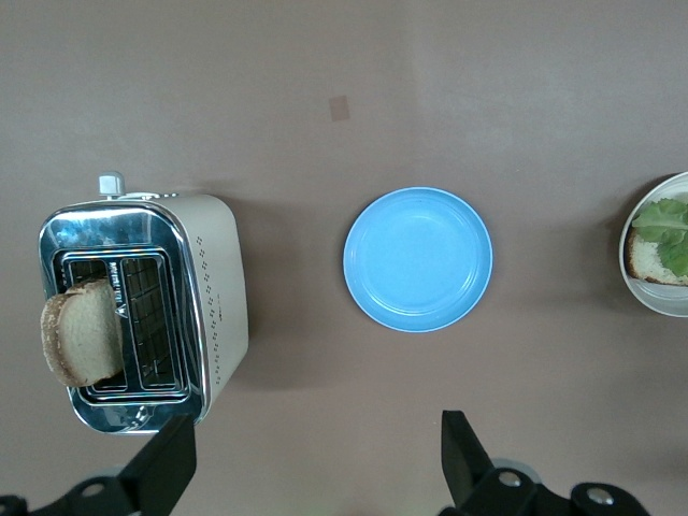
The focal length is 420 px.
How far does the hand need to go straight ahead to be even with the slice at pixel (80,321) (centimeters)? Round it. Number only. 23
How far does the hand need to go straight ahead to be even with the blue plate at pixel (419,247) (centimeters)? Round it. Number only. 41
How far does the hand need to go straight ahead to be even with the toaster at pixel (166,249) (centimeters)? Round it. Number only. 24
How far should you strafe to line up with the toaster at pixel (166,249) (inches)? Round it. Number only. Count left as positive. +6
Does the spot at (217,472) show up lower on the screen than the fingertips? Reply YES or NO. YES
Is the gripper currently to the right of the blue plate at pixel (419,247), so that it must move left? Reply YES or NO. NO
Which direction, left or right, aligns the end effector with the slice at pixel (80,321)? left
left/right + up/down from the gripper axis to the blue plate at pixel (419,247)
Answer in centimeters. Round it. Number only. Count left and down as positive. (-11, -5)
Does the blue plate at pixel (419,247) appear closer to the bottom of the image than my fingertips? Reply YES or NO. NO
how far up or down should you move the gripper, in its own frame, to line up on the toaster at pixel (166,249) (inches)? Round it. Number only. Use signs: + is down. -2
